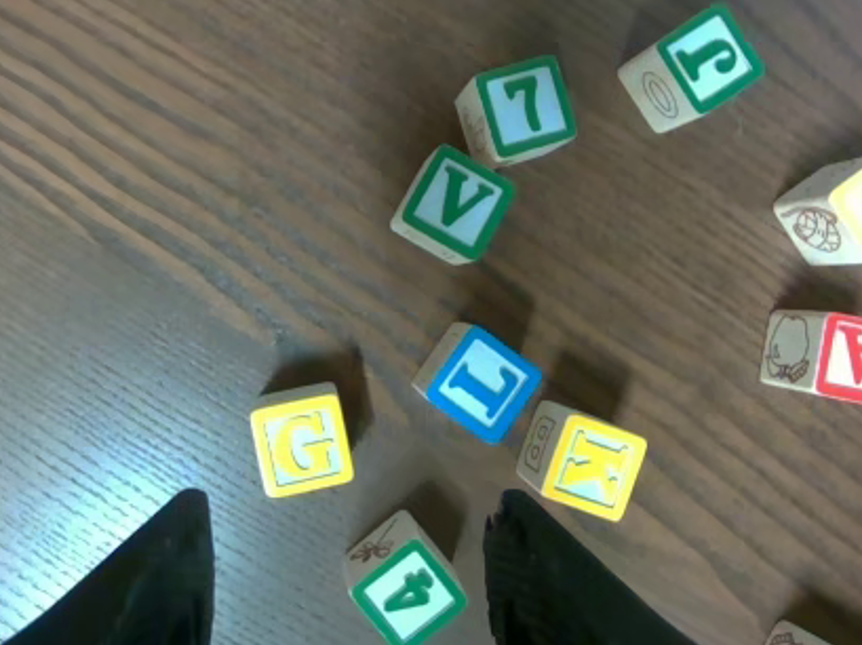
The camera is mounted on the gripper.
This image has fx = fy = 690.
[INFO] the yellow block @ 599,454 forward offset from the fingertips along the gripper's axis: 11 centimetres
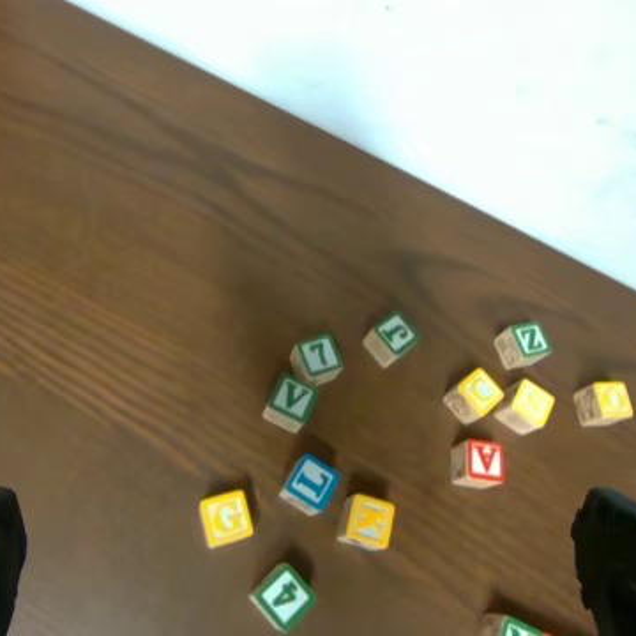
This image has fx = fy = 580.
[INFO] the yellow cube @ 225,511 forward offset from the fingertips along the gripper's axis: 22 centimetres
